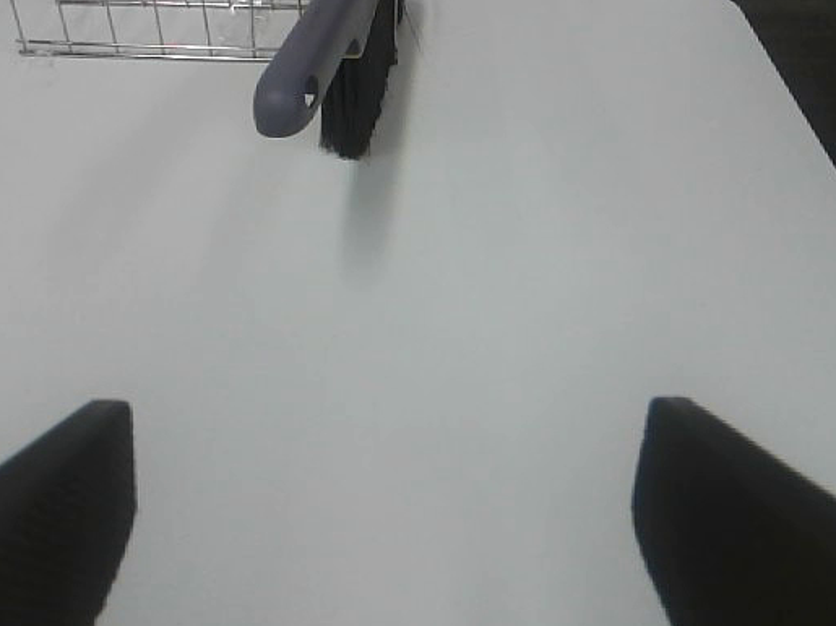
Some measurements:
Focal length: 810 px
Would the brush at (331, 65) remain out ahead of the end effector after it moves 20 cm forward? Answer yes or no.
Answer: Yes.
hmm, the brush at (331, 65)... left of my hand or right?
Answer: Left.
